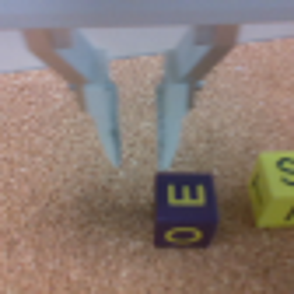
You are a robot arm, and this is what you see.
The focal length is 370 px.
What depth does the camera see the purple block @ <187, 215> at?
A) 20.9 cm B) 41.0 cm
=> A
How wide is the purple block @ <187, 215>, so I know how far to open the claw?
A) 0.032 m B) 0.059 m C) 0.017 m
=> A
